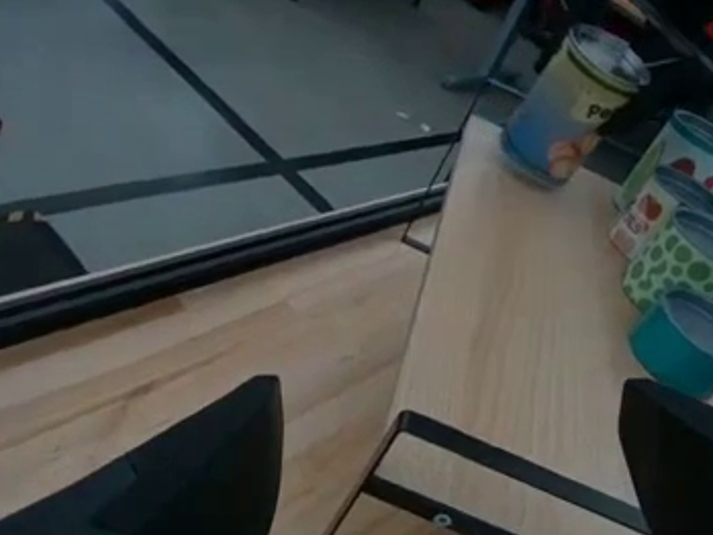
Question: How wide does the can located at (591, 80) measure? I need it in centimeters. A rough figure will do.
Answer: 6 cm

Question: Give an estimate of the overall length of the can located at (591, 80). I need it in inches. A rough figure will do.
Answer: 5 in

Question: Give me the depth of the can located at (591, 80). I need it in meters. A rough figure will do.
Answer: 0.46 m

